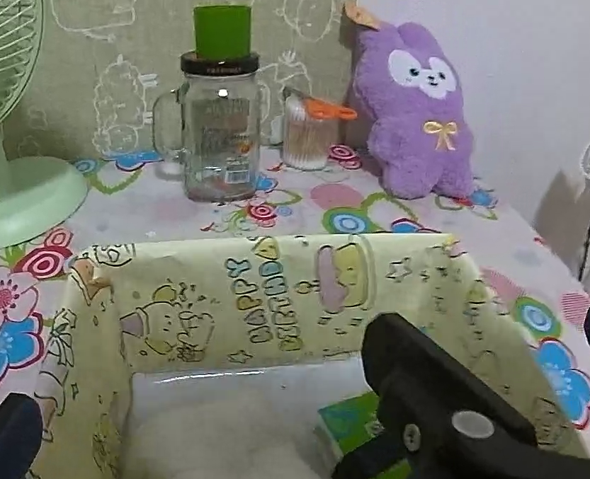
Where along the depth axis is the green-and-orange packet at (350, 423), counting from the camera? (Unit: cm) 19.5 cm.
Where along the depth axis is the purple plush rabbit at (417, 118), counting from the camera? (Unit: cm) 44.3 cm.
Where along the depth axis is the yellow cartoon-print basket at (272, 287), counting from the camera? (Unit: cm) 21.4 cm.
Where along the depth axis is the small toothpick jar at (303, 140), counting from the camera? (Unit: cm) 47.9 cm.
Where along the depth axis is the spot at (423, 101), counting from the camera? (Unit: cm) 44.4 cm.
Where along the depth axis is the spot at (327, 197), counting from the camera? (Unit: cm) 44.5 cm.
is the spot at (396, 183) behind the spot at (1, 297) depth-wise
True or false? True.
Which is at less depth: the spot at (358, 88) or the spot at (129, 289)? The spot at (129, 289).
